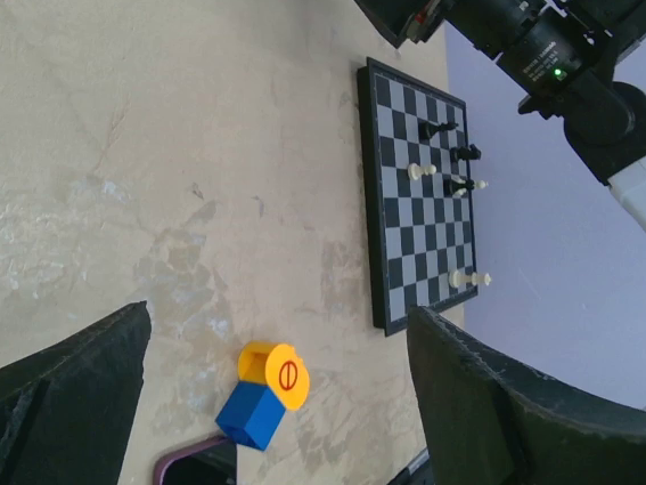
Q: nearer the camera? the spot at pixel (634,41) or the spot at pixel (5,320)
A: the spot at pixel (5,320)
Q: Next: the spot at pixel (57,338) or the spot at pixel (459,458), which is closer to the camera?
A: the spot at pixel (459,458)
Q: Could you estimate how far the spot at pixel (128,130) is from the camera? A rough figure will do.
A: 32 cm
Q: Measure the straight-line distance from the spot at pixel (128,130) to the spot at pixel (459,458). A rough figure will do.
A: 30 cm
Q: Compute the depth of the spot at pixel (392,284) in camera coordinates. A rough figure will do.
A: 58 cm
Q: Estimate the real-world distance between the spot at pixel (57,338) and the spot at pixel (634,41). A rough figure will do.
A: 43 cm
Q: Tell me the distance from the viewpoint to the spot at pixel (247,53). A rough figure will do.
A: 42 cm
